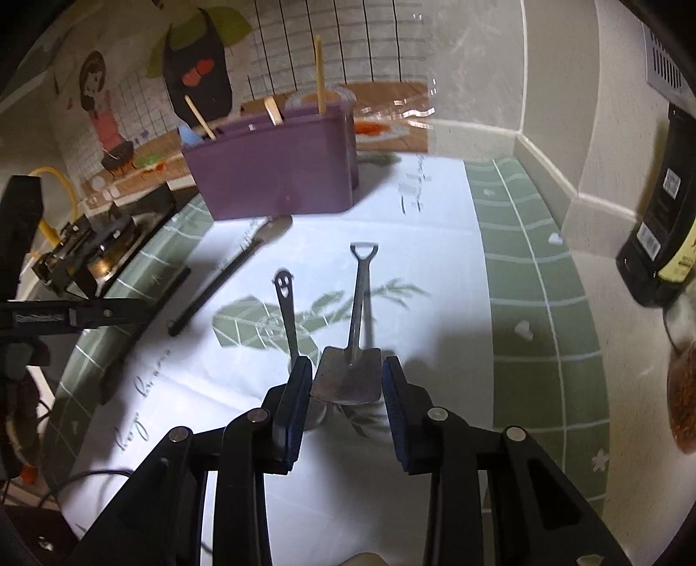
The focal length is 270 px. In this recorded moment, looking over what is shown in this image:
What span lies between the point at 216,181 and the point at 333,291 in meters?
0.19

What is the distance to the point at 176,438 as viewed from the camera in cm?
6.0

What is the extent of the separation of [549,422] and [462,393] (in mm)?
61

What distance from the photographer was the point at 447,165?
1.063ft

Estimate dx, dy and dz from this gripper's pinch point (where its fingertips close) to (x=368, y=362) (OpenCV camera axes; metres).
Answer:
(0.012, 0.003, 0.026)

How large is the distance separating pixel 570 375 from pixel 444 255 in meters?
0.14

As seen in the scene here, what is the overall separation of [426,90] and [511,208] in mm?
215

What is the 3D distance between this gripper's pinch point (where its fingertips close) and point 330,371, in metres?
0.03

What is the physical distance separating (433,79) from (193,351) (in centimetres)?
43.2

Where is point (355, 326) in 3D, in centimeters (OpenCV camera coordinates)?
(0.6, 2.0, 17.6)

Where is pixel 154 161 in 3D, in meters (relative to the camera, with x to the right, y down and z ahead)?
(-0.467, -0.327, 0.465)

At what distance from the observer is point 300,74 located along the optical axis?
30.2cm

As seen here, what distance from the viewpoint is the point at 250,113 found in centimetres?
36.7

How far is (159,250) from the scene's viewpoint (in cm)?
26.3

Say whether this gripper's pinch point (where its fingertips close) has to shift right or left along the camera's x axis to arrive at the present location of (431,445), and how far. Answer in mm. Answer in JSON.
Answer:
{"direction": "right", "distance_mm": 24}

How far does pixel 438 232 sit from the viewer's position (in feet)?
0.76

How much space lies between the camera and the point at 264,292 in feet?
0.69

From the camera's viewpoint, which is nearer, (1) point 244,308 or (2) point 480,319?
(2) point 480,319

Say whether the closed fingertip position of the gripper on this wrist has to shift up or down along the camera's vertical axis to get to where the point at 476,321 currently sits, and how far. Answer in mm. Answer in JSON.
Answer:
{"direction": "up", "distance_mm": 19}

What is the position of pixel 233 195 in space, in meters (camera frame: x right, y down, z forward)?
(-0.126, -0.112, 0.265)

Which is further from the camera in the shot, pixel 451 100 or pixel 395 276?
pixel 451 100

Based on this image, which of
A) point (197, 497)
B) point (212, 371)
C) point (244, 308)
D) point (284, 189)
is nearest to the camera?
point (197, 497)

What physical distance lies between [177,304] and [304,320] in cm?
13.2

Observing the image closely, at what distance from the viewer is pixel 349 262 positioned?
0.718 ft

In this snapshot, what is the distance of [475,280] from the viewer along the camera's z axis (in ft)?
0.62

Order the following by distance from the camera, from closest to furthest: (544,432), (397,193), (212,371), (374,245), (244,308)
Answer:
(544,432) < (212,371) < (244,308) < (374,245) < (397,193)

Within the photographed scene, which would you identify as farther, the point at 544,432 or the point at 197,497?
the point at 544,432
